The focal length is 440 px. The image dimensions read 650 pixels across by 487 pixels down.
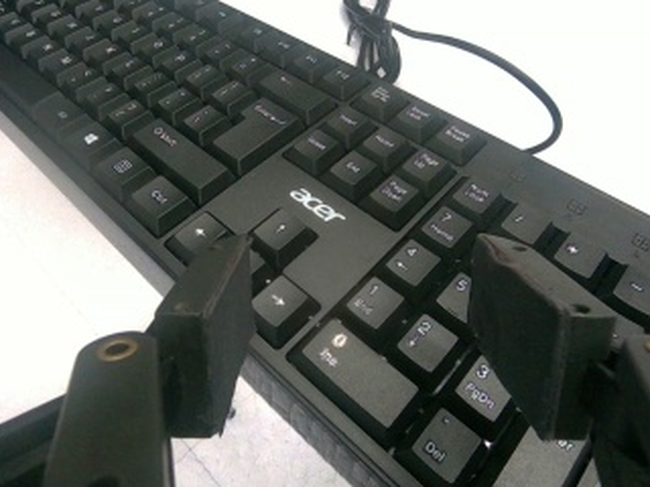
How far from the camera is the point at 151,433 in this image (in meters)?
0.052

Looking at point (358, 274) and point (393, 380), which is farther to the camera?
point (358, 274)

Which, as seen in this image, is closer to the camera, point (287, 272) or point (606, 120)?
point (287, 272)

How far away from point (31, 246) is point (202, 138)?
0.257 feet

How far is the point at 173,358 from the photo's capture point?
0.231 ft

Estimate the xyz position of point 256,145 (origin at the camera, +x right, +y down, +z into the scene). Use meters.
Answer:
(-0.027, -0.039, 0.173)

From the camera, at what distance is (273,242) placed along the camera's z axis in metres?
0.146

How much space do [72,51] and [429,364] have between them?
0.752ft

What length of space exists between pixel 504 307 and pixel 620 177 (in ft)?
0.495

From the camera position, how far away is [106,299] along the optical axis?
0.156 metres

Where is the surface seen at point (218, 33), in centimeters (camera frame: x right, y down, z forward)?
(-5.5, -10.9, 22.8)

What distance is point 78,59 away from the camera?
22.1cm

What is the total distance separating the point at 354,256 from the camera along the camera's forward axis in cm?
14.7

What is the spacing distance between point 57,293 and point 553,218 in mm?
177

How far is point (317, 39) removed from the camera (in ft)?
0.853

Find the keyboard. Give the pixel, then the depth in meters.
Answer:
(198, 100), 0.190 meters

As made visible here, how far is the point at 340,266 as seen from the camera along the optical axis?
145 mm

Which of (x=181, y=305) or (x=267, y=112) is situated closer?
(x=181, y=305)
